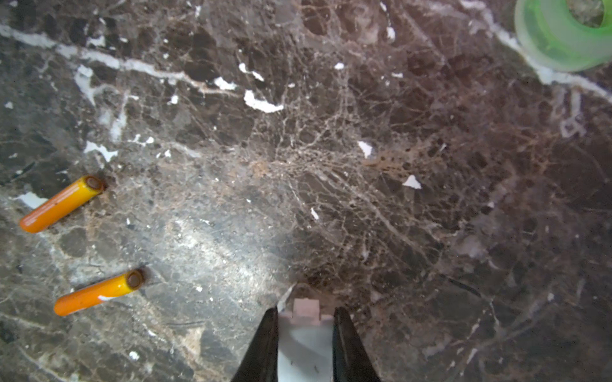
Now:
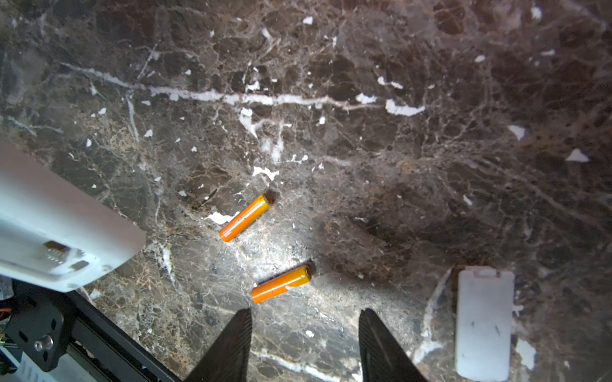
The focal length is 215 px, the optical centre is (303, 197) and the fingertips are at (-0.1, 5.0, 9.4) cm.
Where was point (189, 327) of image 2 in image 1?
out of view
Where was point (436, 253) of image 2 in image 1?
[280, 268]
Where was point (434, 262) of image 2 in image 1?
[277, 278]
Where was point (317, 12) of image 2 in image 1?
out of view
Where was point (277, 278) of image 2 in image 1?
[95, 284]
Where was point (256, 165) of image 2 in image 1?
[90, 140]
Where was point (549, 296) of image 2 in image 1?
[378, 322]
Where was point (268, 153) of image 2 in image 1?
[106, 127]
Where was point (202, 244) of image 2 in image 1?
[6, 233]
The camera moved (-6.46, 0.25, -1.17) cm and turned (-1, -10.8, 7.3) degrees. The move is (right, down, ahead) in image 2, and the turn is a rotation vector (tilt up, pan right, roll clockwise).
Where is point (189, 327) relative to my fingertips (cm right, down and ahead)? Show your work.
Same point in image 1: out of view, so can't triangulate
Estimated depth: about 17.4 cm
Right of the camera: about -9.3 cm
Down from the camera: about 9.8 cm
From the fingertips = (right, down, depth) - fingertips = (-9.3, 9.8, 17.4) - (-0.1, 5.0, 9.4) = (-9.2, 4.8, 8.0) cm
Between the fingers? no
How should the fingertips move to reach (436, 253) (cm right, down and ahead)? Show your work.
Same point in image 1: (280, 268)
Lens distortion: small
Without the rotation = (280, 268) rotated by (1, 10.8, -7.3) degrees = (330, 264)
Shift in x = 330 - 436 = -106 px
Pixels from centre = 330 - 303 = 27 px
Depth = (focal length * move right - pixels from centre * move ahead) / shift = (215 * (-6.46) - 27 * (-1.17)) / (-106) = (-1388.9 - (-31.59)) / (-106) = -1357.31 / (-106) = 12.8 cm
Right of the camera: about 8.0 cm
Down from the camera: about 3.1 cm
From the fingertips = (right, down, depth) - fingertips = (8.0, 3.1, 12.8) - (-0.1, 5.0, 9.4) = (8.1, -1.9, 3.4) cm
Between the fingers? no
